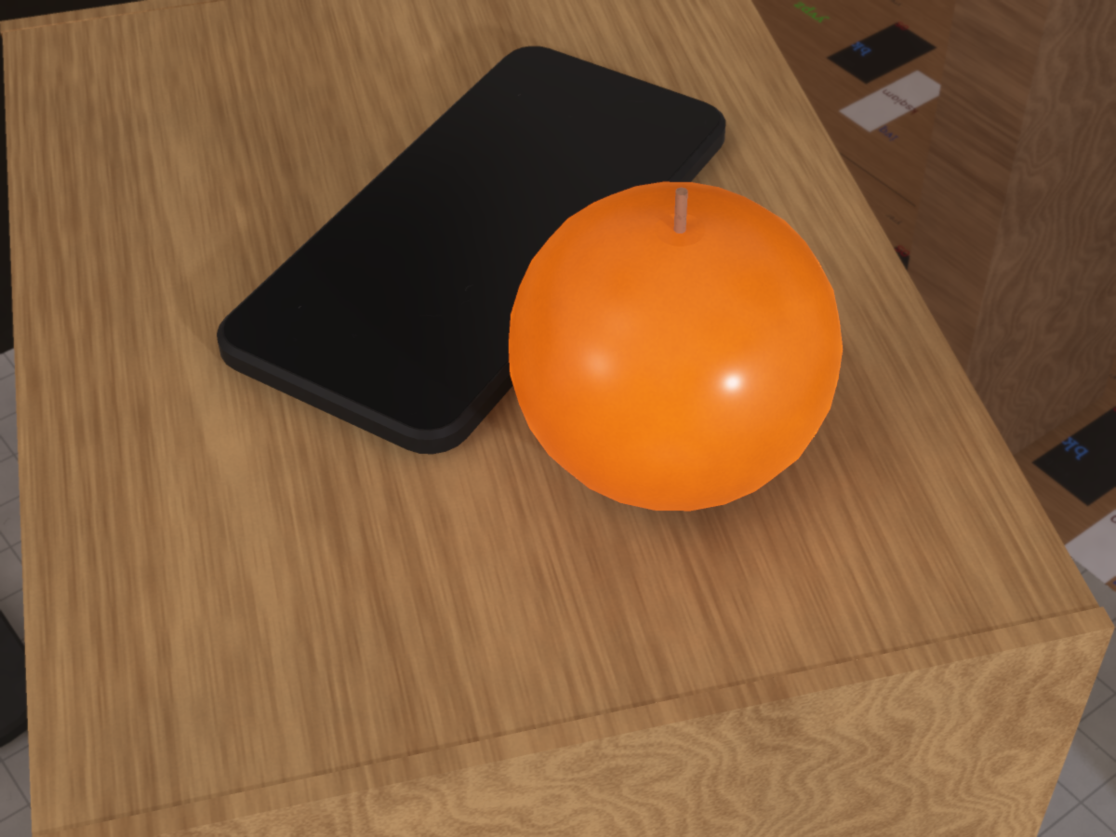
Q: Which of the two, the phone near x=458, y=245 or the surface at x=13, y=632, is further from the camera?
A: the surface at x=13, y=632
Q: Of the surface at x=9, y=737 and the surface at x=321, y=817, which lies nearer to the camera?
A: the surface at x=321, y=817
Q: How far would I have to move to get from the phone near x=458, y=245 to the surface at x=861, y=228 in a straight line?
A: 0.109 meters
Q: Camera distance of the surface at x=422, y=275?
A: 0.437 meters
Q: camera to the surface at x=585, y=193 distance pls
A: 0.458 meters
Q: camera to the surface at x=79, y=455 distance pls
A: 0.407 meters
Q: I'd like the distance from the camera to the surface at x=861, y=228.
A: 0.460 meters
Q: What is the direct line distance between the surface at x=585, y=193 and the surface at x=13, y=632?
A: 0.420 meters
